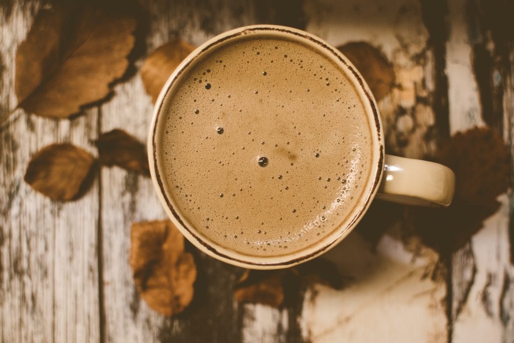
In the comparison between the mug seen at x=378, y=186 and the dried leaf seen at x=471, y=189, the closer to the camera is the mug.
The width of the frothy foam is 0.082 m.
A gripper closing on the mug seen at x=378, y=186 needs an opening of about 0.084 m.
